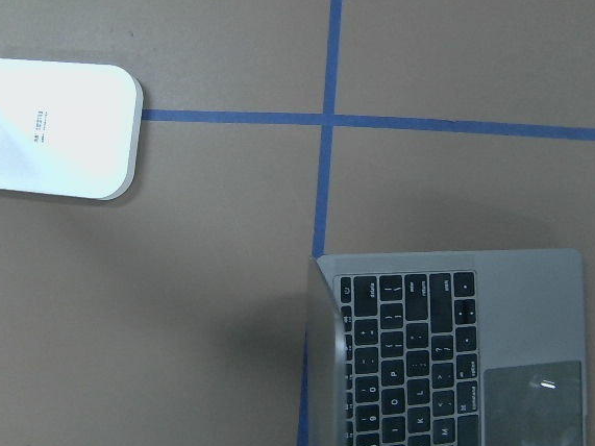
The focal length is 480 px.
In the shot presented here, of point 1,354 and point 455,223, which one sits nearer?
point 455,223

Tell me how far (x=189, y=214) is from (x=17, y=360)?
0.664 feet

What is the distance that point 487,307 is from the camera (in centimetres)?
36.3

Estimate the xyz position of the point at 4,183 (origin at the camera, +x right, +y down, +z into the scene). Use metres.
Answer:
(-0.259, -0.035, 0.424)

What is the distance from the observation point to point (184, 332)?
0.407 metres

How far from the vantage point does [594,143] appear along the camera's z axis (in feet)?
1.227

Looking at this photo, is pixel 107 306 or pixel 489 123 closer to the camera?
pixel 489 123

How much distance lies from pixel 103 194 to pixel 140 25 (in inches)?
6.09

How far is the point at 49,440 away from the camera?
41.8 centimetres

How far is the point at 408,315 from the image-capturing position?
0.355 metres

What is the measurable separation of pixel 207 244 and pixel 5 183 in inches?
7.50

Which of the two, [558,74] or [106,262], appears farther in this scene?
[106,262]

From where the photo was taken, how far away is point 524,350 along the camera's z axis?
363 millimetres

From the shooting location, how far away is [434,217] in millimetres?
380

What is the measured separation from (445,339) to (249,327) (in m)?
0.154

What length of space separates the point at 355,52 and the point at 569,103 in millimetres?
172

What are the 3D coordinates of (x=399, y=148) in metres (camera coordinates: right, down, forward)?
(0.082, -0.060, 0.391)

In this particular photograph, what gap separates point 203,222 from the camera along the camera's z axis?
0.410 metres

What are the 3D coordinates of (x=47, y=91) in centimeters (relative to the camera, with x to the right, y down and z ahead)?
(-22.0, -11.6, 42.2)

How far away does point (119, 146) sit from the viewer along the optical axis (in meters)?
0.412

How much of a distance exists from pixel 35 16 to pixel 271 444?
434 millimetres
